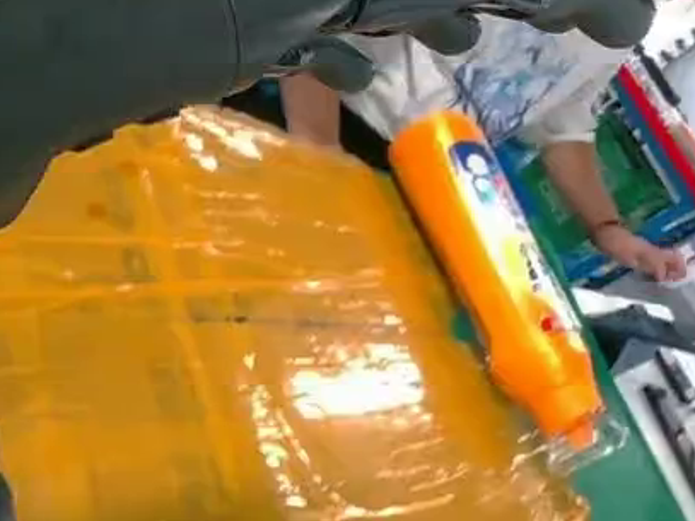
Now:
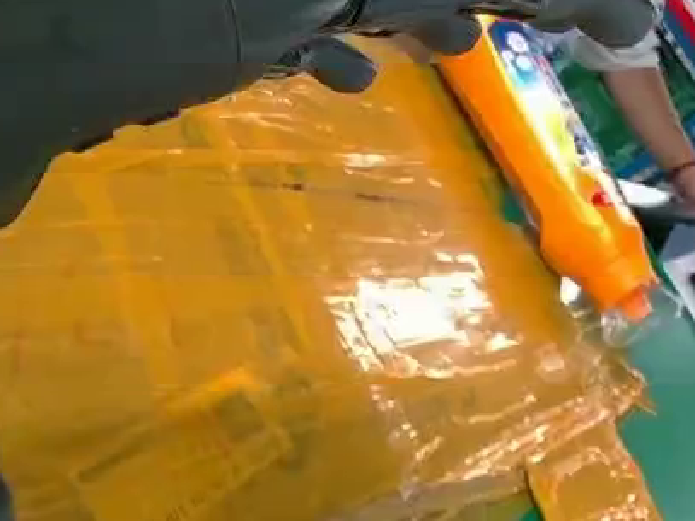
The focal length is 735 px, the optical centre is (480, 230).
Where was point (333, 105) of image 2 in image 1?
[288, 226]
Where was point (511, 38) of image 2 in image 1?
[472, 160]
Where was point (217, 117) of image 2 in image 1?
[168, 246]
